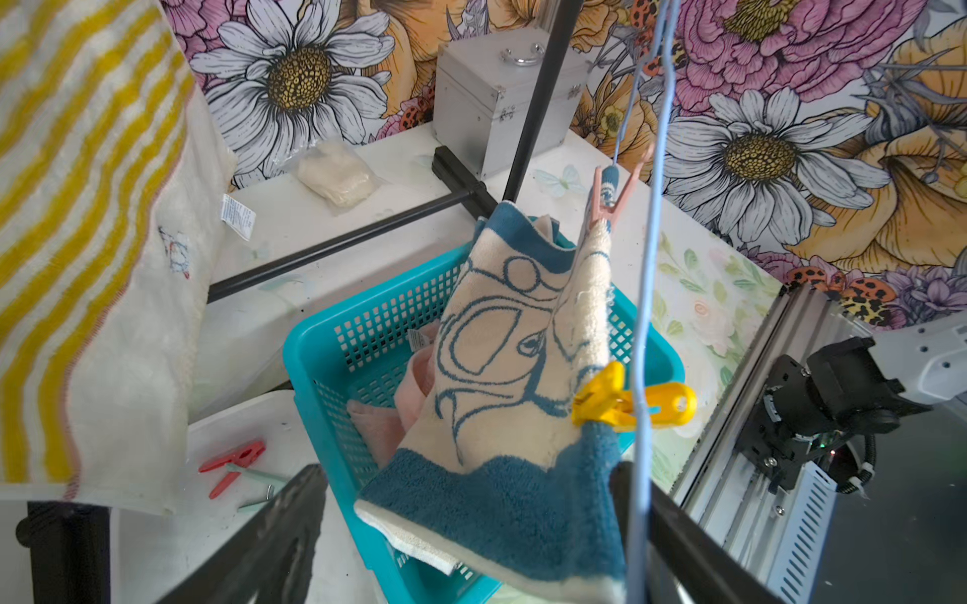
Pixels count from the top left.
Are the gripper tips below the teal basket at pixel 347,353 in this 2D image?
Yes.

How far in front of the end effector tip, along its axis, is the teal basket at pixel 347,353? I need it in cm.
24.7 cm.

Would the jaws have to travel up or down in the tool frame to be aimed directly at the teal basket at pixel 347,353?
Down.

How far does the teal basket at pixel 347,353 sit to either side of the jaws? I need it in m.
0.140 m left.

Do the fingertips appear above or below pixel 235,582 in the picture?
Above.

